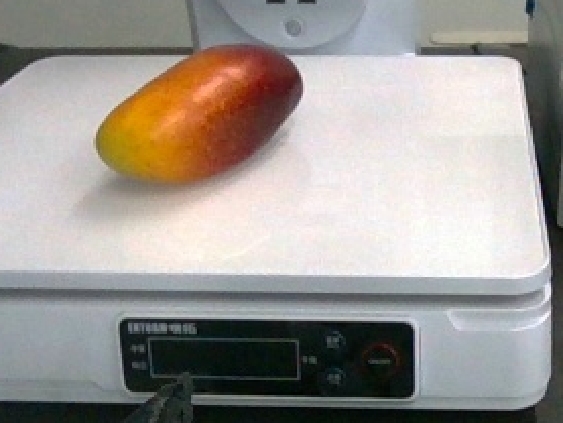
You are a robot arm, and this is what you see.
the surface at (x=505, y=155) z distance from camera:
43.6 cm
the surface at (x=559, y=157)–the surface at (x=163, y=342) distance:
27.9 cm
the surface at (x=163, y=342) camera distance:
37.8 cm
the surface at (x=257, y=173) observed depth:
44.5 cm
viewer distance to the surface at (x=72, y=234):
40.8 cm
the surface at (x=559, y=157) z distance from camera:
50.6 cm
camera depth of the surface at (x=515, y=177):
41.4 cm
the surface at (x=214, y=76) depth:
43.2 cm
